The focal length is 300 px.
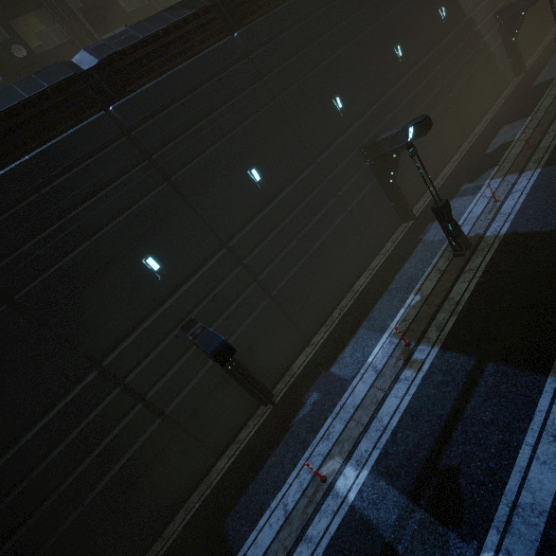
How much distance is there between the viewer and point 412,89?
55.9 ft

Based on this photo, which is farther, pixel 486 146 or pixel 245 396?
pixel 486 146

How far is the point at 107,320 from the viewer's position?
34.1ft

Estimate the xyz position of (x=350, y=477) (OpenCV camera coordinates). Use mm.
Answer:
(2020, 5468, 8426)

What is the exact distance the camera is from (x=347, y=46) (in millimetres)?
14624

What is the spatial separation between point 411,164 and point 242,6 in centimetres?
1165

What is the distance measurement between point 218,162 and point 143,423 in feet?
32.5

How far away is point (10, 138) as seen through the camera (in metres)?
9.20

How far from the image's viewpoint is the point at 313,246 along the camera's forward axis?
46.4 ft

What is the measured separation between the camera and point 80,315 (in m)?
10.0

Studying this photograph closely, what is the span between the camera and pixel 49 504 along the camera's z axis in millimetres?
9679

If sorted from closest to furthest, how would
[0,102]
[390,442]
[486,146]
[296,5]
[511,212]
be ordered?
[390,442]
[0,102]
[511,212]
[296,5]
[486,146]

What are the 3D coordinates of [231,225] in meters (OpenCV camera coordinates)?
(-1.86, -2.14, 12.33)

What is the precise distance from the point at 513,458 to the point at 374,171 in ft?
42.9

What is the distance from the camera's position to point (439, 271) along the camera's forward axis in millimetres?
12199

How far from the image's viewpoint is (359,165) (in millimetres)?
15248

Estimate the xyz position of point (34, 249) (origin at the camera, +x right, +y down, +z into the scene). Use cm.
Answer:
(-721, -86, 922)

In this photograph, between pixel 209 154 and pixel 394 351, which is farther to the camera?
pixel 209 154

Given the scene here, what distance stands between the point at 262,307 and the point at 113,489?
7920 mm

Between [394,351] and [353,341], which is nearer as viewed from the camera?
[394,351]

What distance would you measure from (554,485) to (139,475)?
1183 cm

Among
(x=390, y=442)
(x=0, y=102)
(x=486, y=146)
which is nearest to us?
(x=390, y=442)

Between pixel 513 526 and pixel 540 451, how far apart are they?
1.57 meters
